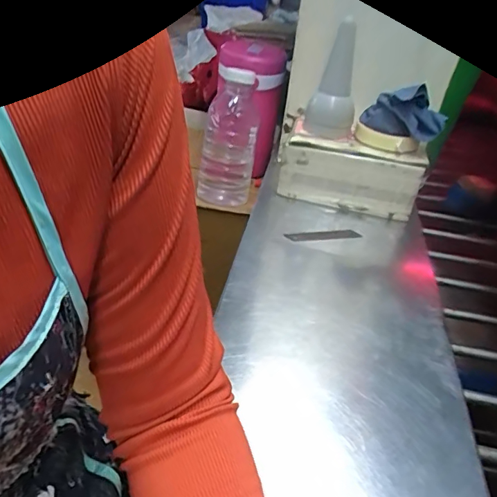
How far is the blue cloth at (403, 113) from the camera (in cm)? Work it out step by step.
Endpoints: (359, 118), (447, 119)
Physical size ~ 11.4 cm
Apparent size = sqrt((447 - 359)**2 + (119 - 118)**2) = 88 px
Focal length ~ 470 px
Distance = focal length * physical size / apparent size = 470 * 11.4 / 88 = 60.9 cm
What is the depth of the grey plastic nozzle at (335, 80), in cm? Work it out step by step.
Endpoints: (348, 17), (331, 139)
Physical size ~ 16.3 cm
Apparent size = sqrt((348 - 331)**2 + (139 - 17)**2) = 123 px
Distance = focal length * physical size / apparent size = 470 * 16.3 / 123 = 62.3 cm
